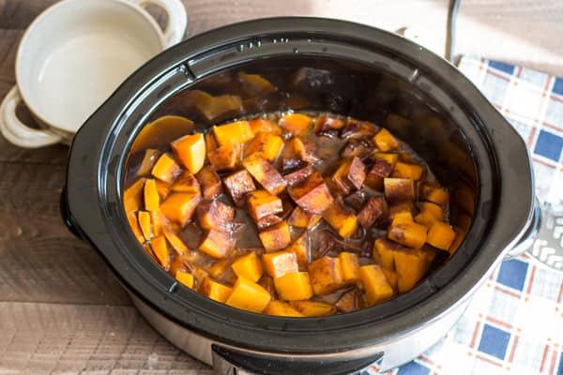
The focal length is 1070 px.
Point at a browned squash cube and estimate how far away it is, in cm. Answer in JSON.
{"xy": [265, 173], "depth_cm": 75.1}
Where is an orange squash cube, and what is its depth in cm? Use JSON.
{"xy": [249, 296], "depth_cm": 69.2}
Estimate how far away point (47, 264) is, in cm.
77.8
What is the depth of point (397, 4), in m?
0.890
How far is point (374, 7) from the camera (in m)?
0.887
